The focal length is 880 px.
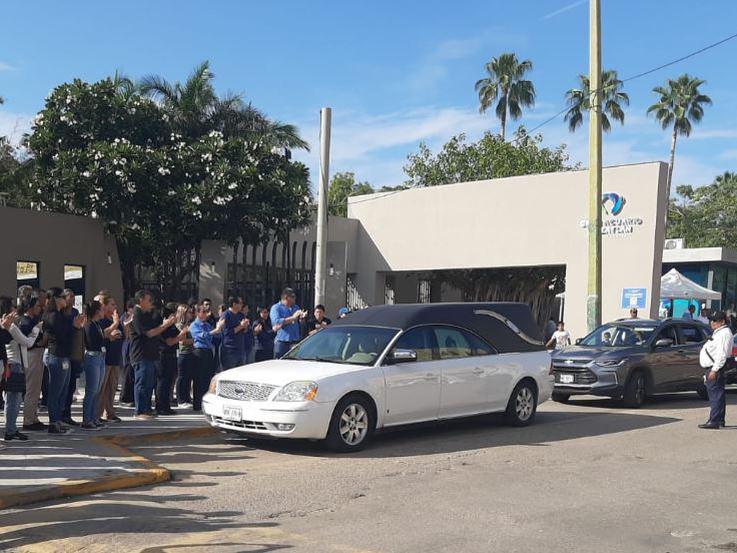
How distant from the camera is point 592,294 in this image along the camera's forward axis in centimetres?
1966

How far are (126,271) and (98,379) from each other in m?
16.3

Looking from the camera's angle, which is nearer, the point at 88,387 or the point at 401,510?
the point at 401,510

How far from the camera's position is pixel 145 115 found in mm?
25940

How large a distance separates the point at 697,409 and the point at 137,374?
369 inches

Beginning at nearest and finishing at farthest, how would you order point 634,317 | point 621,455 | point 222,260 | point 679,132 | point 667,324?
point 621,455 < point 667,324 < point 634,317 < point 222,260 < point 679,132

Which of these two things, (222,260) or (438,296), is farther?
(438,296)

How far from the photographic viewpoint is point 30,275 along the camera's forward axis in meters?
22.8

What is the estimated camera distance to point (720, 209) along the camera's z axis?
5235cm

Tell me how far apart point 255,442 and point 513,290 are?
26.0 metres

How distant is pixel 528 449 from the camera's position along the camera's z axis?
10.7m

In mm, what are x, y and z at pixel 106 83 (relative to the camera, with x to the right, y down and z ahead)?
(-7658, -5636, 25669)

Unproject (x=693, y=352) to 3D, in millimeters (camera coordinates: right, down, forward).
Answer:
(5885, 1370, 16117)

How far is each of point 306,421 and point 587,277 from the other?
53.9ft

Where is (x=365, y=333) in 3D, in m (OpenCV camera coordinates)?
(-0.03, 0.72, 11.19)

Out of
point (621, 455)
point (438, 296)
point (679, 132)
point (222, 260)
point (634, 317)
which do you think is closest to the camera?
point (621, 455)

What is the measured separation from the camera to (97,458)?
913 cm

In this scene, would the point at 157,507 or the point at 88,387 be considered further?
the point at 88,387

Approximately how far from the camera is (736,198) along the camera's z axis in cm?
5136

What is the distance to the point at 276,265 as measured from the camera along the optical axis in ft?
93.7

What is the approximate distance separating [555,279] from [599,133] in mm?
16032

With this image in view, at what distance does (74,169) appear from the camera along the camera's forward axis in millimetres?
23849

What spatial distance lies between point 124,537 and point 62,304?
4.81 metres
